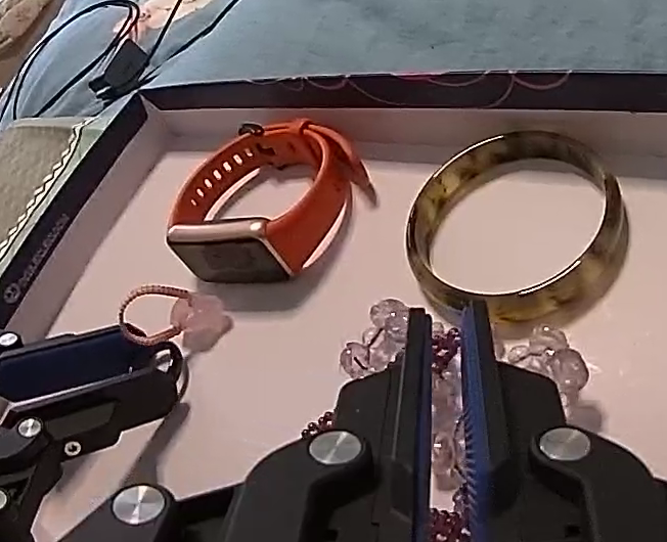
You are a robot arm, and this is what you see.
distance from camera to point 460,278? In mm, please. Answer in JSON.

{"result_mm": 174}

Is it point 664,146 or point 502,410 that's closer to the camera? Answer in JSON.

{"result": "point 502,410"}

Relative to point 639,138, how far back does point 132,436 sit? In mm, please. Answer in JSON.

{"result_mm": 48}

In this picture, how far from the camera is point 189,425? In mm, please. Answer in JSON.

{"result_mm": 194}

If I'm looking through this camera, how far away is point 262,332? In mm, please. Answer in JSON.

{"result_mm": 200}

